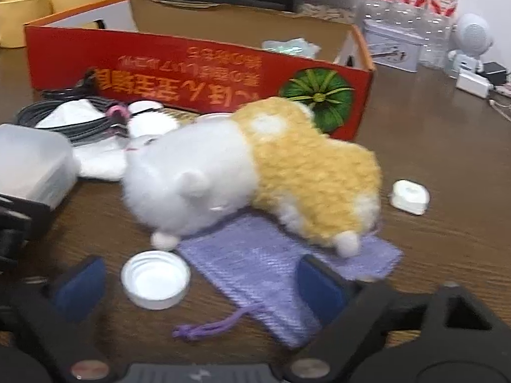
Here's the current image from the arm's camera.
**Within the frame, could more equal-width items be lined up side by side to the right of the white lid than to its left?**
yes

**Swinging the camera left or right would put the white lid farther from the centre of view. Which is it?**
right

